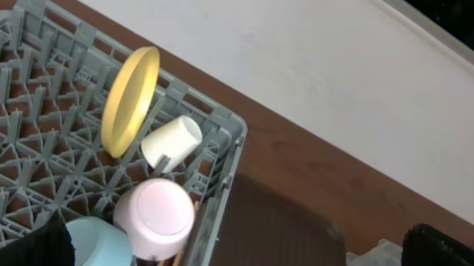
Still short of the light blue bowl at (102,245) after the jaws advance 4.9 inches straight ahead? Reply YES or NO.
YES

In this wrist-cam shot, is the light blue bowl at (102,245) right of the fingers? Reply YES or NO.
NO

